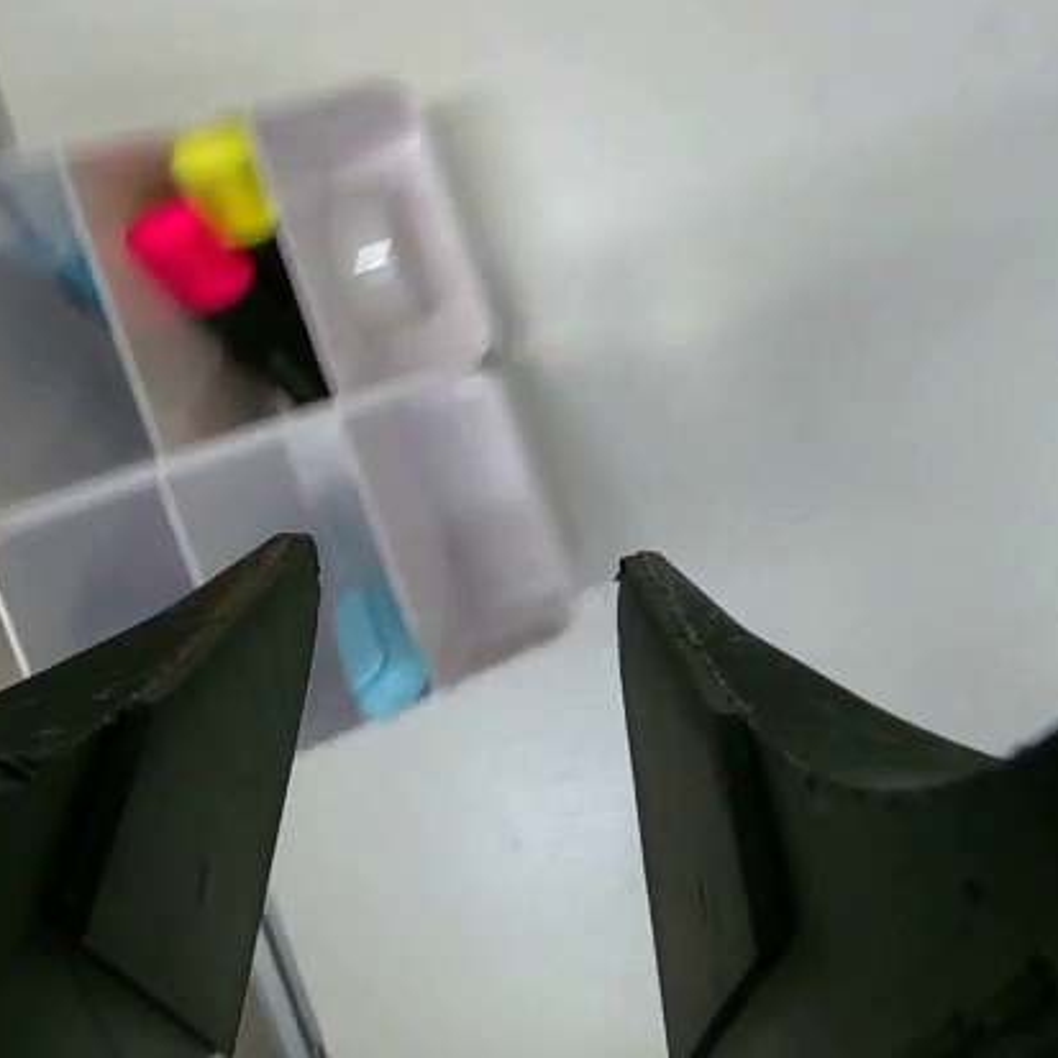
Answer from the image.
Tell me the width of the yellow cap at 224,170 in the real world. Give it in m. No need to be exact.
0.02 m or so.
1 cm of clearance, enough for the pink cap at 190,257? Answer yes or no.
no
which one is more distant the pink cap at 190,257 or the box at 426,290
The box is the farther one.
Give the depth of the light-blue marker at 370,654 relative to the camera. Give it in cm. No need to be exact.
Looks like 31 cm.
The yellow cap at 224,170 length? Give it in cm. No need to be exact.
I make the yellow cap at 224,170 about 4 cm.
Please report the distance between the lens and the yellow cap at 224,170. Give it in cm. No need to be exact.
About 30 cm.
